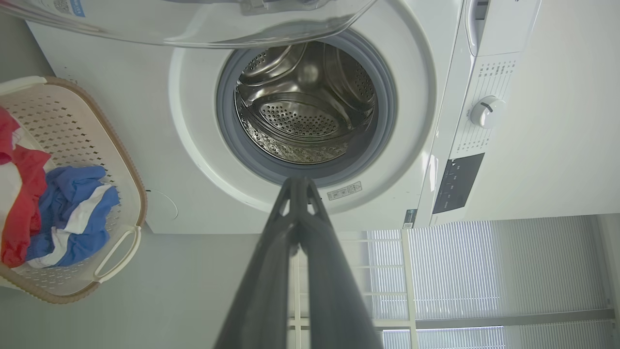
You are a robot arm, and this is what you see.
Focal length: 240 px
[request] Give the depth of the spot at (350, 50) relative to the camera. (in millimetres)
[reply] The depth of the spot at (350, 50) is 397 mm.
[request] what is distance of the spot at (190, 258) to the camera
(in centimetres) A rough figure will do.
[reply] Measured from the camera, the spot at (190, 258) is 88 cm away.
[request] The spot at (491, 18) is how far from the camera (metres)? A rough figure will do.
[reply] From where the picture was taken, the spot at (491, 18) is about 0.35 m away.
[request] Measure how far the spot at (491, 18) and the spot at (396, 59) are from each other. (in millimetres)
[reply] The spot at (396, 59) lies at a distance from the spot at (491, 18) of about 151 mm.
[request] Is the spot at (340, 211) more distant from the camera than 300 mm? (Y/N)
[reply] Y
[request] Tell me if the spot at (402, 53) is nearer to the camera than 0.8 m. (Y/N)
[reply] Y
